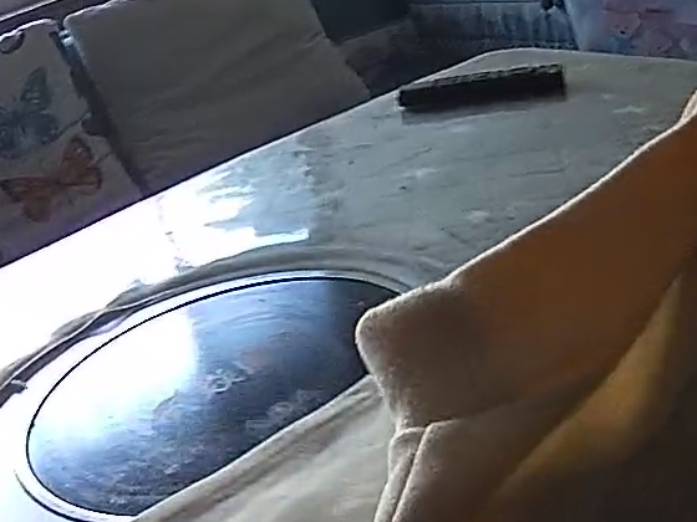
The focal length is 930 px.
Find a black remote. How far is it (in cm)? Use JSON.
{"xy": [520, 80], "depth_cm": 84.6}
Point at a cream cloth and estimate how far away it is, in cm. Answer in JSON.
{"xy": [568, 399], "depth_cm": 18.5}
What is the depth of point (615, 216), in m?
0.197
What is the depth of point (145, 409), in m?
0.484
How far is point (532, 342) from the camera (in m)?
0.182
